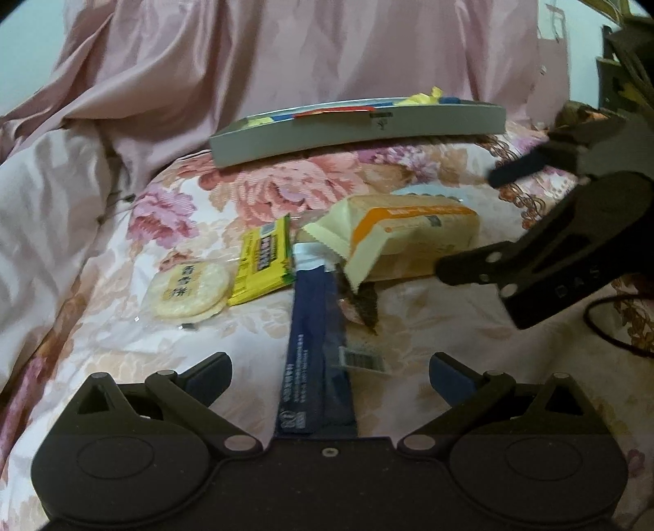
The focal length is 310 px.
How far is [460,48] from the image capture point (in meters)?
0.527

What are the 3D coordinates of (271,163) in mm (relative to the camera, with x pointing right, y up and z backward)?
(-65, 129, -314)

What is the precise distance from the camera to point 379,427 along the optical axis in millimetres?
147

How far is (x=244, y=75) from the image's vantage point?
49.2 centimetres

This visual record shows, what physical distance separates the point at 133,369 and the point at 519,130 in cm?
52.9

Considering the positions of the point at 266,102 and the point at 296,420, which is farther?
the point at 266,102

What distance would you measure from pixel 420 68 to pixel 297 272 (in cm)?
59.1

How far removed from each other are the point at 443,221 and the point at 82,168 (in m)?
0.420

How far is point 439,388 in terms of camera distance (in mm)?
119

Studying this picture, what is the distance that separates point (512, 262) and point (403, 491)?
4.09 inches

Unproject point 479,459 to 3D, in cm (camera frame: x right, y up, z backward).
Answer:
(3.1, -3.7, -4.9)

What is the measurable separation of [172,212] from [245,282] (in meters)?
0.166

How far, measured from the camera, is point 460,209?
0.695ft

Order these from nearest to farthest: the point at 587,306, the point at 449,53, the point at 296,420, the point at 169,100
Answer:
the point at 296,420
the point at 587,306
the point at 169,100
the point at 449,53

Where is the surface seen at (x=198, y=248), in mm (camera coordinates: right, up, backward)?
(-141, 35, -305)

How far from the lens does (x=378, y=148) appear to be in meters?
0.312

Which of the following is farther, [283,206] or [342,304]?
[283,206]

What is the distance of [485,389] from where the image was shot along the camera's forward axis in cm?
8.0

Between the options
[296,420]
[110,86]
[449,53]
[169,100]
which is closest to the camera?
[296,420]

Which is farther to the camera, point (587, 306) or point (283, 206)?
point (283, 206)

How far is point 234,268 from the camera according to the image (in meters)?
0.268

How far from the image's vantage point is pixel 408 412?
15.2 centimetres

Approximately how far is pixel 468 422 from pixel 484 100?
0.777 metres
